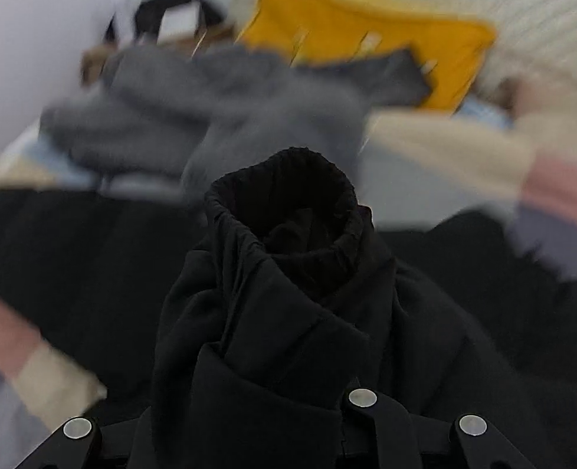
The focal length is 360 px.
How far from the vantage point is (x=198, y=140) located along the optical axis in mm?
503

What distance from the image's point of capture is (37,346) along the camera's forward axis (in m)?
0.305

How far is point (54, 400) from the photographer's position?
261mm

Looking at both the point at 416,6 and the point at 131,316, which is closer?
the point at 131,316

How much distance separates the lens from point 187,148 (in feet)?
1.630

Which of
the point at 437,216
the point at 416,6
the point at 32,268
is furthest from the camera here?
the point at 416,6

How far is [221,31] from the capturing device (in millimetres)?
1131

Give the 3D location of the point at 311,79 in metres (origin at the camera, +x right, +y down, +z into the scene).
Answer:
(0.047, -0.294, 0.643)

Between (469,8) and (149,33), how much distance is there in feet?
3.355

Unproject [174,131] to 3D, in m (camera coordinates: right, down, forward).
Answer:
(-0.172, -0.158, 0.518)

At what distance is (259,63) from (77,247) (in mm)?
526

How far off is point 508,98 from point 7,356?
1.101 metres

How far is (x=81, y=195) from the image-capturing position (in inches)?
14.53

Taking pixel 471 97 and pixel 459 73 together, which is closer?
pixel 459 73

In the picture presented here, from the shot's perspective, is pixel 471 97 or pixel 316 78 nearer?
pixel 316 78

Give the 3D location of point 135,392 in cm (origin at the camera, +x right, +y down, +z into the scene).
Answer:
(-12.6, 13.3, 26.3)

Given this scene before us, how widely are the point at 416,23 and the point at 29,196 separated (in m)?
0.853

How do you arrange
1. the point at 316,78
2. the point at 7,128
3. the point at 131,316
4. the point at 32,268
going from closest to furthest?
the point at 131,316
the point at 32,268
the point at 316,78
the point at 7,128

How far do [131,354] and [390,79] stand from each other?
0.669m

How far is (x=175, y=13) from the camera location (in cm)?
108.7

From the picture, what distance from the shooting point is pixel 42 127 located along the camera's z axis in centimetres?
53.6

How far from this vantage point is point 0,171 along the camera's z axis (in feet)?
1.767

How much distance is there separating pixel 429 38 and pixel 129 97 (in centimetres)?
65.9
